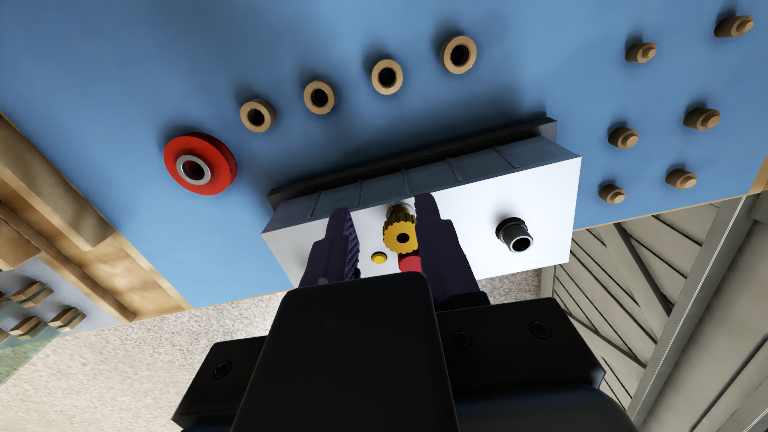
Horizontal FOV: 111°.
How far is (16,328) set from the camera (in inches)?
13.77

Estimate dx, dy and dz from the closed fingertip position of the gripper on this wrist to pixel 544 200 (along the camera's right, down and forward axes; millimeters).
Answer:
(118, -14, 42)

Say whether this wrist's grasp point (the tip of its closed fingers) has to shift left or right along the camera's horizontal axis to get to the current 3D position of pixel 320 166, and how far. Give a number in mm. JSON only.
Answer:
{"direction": "left", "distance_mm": 61}

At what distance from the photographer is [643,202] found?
28.1 centimetres

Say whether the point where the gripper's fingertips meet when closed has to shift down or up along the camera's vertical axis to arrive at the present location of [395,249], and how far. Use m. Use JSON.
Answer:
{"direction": "down", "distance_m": 0.020}

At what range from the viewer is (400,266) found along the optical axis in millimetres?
209

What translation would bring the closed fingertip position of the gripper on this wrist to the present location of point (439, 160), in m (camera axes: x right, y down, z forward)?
(0.048, -0.052, 0.080)

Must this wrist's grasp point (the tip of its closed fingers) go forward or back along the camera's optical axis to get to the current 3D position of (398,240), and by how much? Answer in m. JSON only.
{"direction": "forward", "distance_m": 0.025}

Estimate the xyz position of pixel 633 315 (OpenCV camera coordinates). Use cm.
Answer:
(78.3, 31.2, 84.5)

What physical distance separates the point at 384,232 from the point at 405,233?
0.02 metres

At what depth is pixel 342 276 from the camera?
0.11 meters

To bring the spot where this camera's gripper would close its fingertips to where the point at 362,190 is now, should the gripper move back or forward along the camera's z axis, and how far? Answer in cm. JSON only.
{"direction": "forward", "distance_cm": 7.2}

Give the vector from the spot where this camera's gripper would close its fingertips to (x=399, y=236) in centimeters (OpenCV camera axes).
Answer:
(1.0, 1.2, 3.0)

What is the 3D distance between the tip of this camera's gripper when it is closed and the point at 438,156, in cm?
10.6

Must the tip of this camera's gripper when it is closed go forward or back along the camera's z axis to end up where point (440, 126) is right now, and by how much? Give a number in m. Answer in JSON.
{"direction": "forward", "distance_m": 0.080}

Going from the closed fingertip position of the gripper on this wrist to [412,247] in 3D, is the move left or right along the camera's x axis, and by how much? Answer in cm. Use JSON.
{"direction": "right", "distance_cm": 1.9}

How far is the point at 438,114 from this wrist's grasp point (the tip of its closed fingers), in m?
0.13

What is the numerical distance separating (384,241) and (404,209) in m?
0.03

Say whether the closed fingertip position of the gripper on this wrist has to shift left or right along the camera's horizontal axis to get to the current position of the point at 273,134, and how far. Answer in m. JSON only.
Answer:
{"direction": "left", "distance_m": 0.099}

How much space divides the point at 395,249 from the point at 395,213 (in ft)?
0.08
